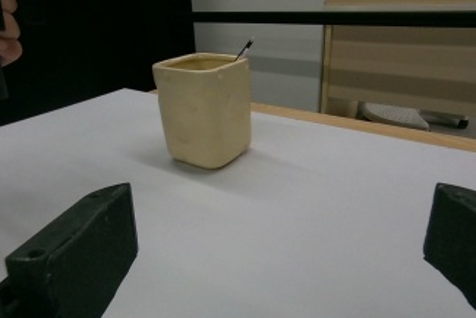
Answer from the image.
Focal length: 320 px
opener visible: NO.
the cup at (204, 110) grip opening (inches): 3.9
